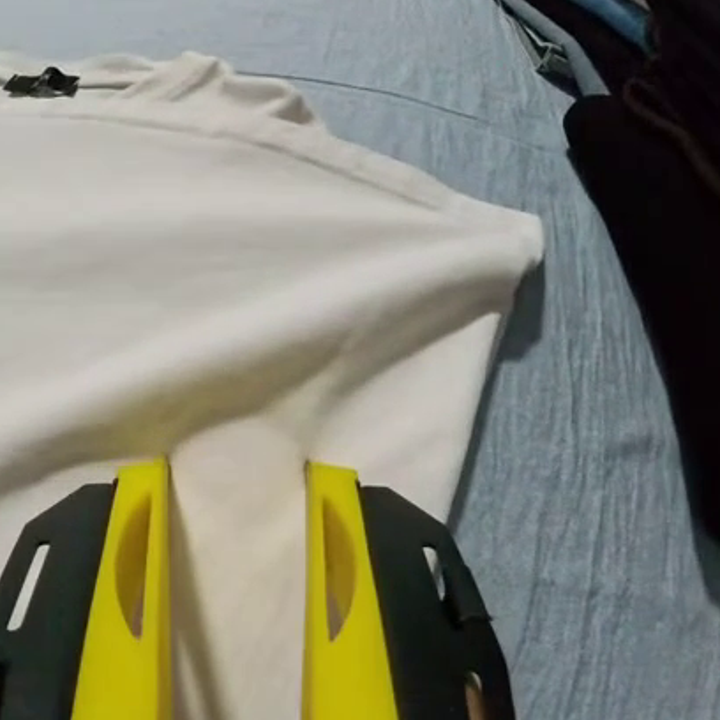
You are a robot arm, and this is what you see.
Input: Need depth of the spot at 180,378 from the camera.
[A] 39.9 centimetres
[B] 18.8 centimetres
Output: B
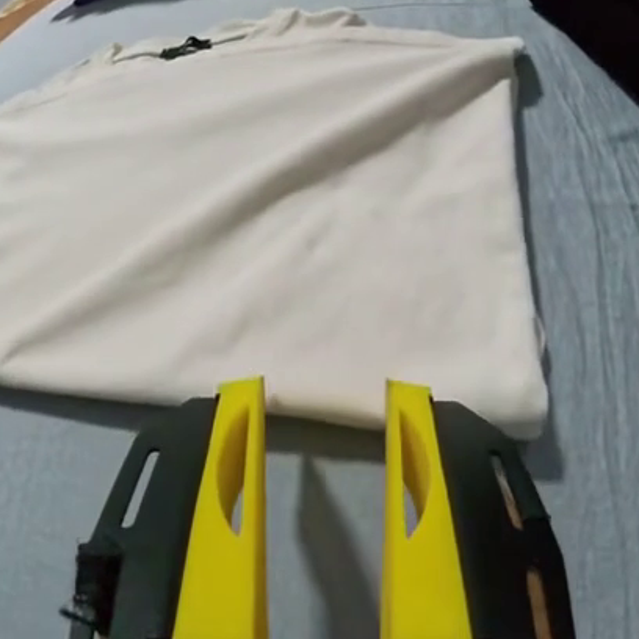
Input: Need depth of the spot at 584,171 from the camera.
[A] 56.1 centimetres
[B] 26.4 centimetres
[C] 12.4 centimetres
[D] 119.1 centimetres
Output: B
